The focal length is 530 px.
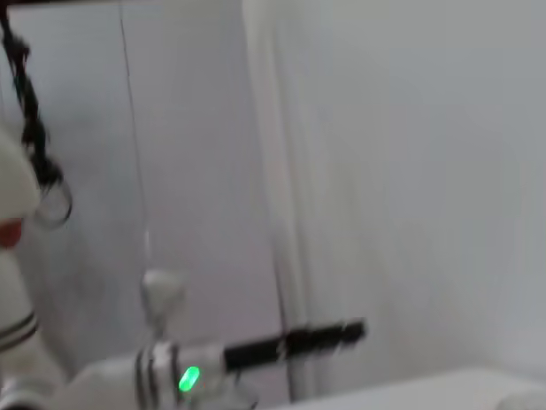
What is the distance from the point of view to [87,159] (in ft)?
4.862

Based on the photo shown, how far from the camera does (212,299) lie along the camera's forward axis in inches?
59.87

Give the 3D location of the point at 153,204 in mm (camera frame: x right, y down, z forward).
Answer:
(-335, -2, 1513)

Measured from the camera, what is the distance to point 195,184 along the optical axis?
5.063 feet

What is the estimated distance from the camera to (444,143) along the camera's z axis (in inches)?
33.62

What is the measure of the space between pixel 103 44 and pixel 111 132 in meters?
0.241

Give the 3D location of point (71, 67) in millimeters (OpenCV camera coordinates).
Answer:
(-548, -373, 1480)

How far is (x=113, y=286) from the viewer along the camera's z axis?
146.9cm

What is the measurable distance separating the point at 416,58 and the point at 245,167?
768 mm

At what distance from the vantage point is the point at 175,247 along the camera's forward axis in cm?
151.6

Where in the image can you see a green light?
(188, 378)

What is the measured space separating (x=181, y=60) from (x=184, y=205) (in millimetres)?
410

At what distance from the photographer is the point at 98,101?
4.893 feet

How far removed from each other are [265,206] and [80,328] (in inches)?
23.52

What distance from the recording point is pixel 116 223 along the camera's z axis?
4.880ft
